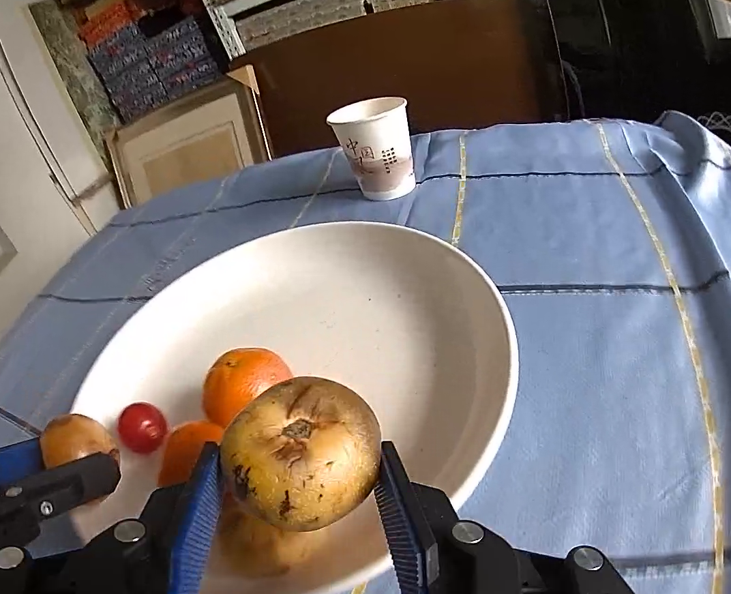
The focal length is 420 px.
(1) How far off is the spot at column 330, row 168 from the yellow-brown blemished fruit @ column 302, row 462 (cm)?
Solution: I get 42.3 centimetres.
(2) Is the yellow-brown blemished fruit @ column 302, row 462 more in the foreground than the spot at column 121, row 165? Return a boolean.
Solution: true
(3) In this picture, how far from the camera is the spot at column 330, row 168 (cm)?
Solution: Approximately 47.3 centimetres.
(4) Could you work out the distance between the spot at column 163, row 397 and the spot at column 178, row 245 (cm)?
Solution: Just about 24.7 centimetres.
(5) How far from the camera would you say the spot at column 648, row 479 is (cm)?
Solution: About 14.3 centimetres.
